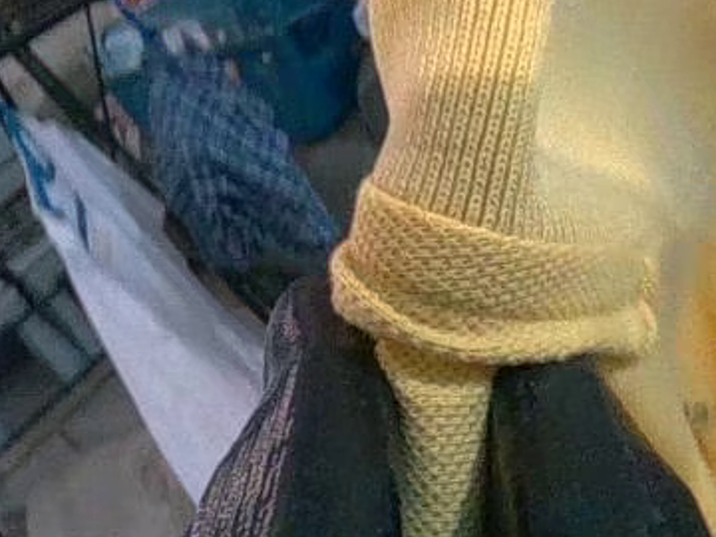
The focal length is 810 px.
Is pixel 185,339 nearer the camera than pixel 406,392, or is it the reverse? Pixel 406,392.
Report the point-to-point distance between pixel 181,319 and pixel 185,339. 4.1 cm.
Need depth of pixel 532,4 from the camera. 7.1 cm.
Compare the depth of pixel 181,319 and pixel 486,321; which is closer to the camera? Pixel 486,321.
Need depth of pixel 331,440 from the camera. 6.3 cm.
What depth would a depth sensor at the camera report for pixel 259,229? 86.2 cm.
